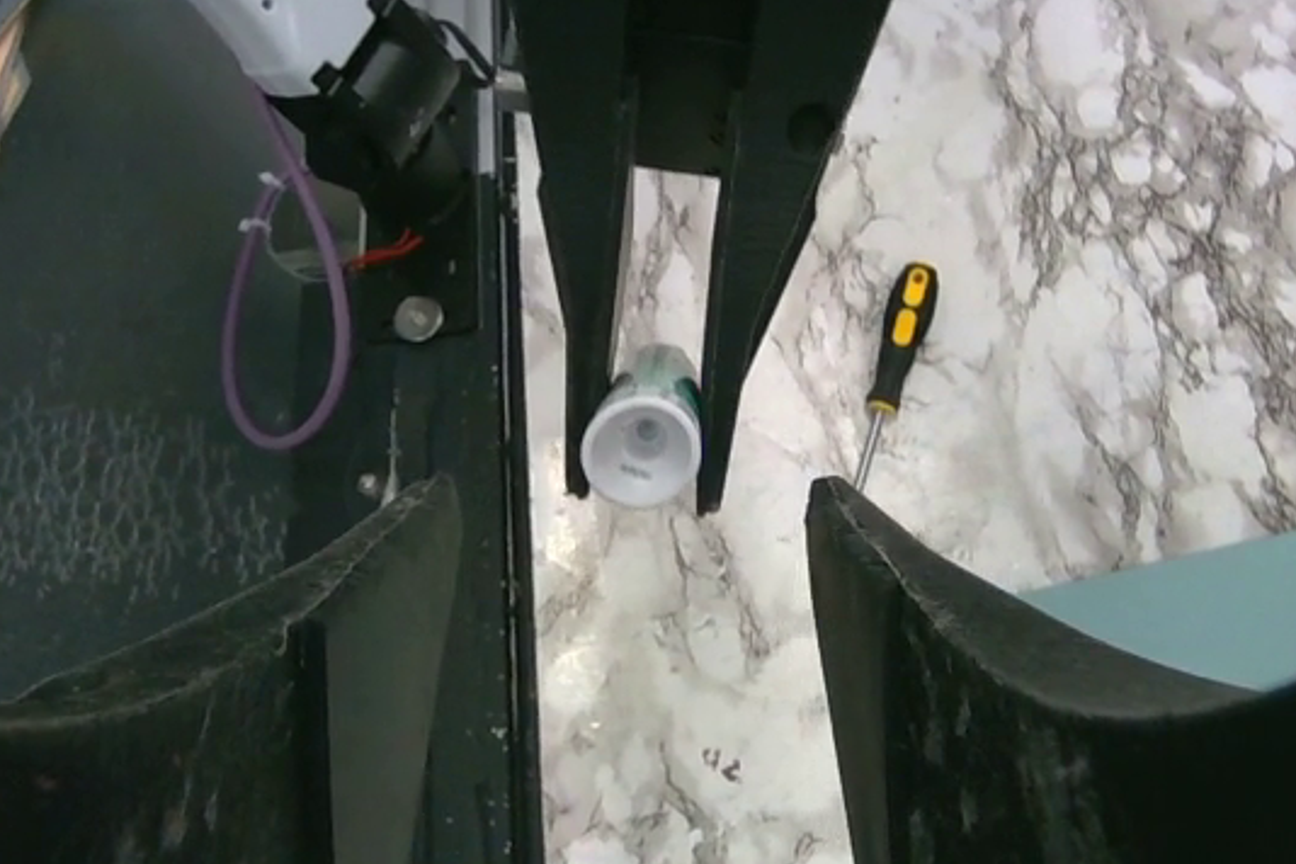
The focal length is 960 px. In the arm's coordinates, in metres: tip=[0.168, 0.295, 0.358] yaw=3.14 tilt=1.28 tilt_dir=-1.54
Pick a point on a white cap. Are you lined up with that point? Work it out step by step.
White cap: pixel (644, 438)
Going straight down, the gripper lands at: (642, 513)
Gap right in the picture: about 0.001 m
Gap up in the picture: about 0.012 m
Picture right, in the arm's axes = (cos(yaw), sin(yaw)) = (cos(3.14), sin(3.14)) = (-1.000, 0.002)
Picture up, in the arm's axes = (-sin(yaw), cos(yaw)) = (-0.002, -1.000)
Move = gap right * picture right + gap up * picture up = 0.001 * (-1.000, 0.002) + 0.012 * (-0.002, -1.000) = (-0.001, -0.012) m
New position = tip + move = (0.168, 0.295) + (-0.001, -0.012) = (0.167, 0.283) m
Distance to move = sqrt((-0.001)^2 + (-0.012)^2) = 0.012 m
Lined up (within 0.02 m)? 0.012 < 0.02, so yes
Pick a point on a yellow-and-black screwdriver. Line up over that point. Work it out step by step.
Yellow-and-black screwdriver: pixel (913, 299)
Going straight down, the gripper lands at: (642, 513)
Gap right in the picture: about 0.097 m
Gap up in the picture: about 0.192 m
Picture right, in the arm's axes = (cos(yaw), sin(yaw)) = (cos(3.14), sin(3.14)) = (-1.000, 0.002)
Picture up, in the arm's axes = (-sin(yaw), cos(yaw)) = (-0.002, -1.000)
Move = gap right * picture right + gap up * picture up = 0.097 * (-1.000, 0.002) + 0.192 * (-0.002, -1.000) = (-0.097, -0.192) m
New position = tip + move = (0.168, 0.295) + (-0.097, -0.192) = (0.071, 0.103) m
Distance to move = sqrt((-0.097)^2 + (-0.192)^2) = 0.215 m
Lined up before moving (within 0.02 m)? 0.215 >= 0.02, so no
